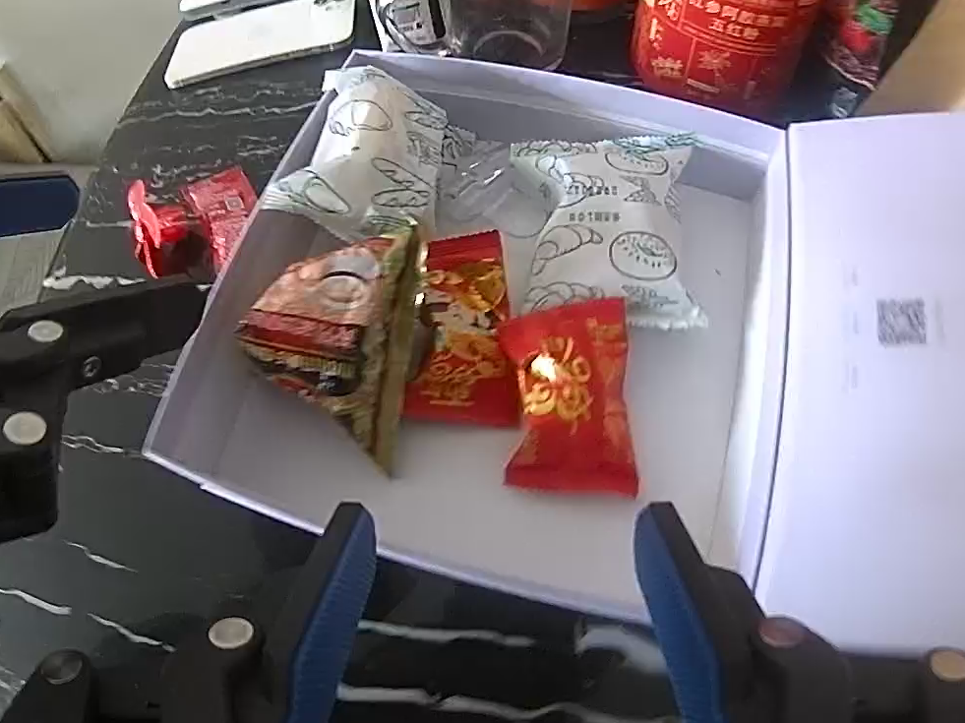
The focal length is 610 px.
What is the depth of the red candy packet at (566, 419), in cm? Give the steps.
Actual size ~ 7.5 cm
Endpoints: (558, 306), (572, 493)
Size in pixels = sqrt((572 - 558)**2 + (493 - 306)**2) = 188 px
Distance from the camera = focal length * actual size / size in pixels = 610 * 7.5 / 188 = 24.3 cm
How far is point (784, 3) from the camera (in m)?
0.241
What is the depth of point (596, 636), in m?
0.222
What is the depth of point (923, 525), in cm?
14.8
